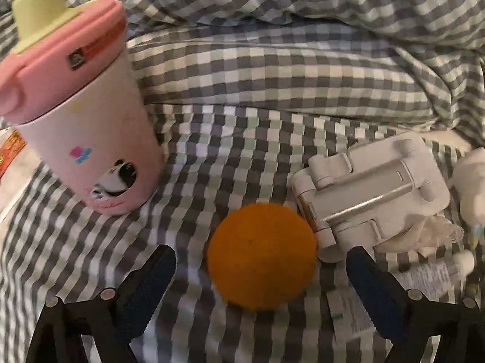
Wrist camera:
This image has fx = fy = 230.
[request] Would you mind estimating how wide the orange is in mm? Tell me briefly.
[reply] Roughly 53 mm.
[request] Range to the orange in mm? Tell me briefly.
[reply] It's roughly 93 mm from the lens.
